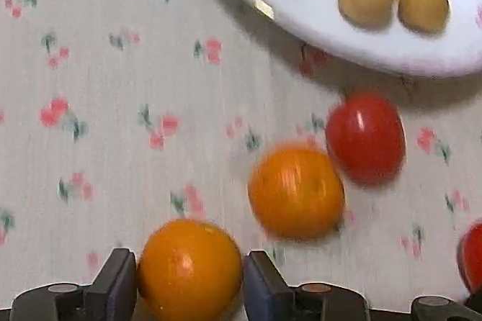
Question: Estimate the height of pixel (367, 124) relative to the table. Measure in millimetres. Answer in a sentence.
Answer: Its height is 25 millimetres.

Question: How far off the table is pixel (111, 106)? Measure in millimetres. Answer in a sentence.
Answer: Its height is 0 millimetres.

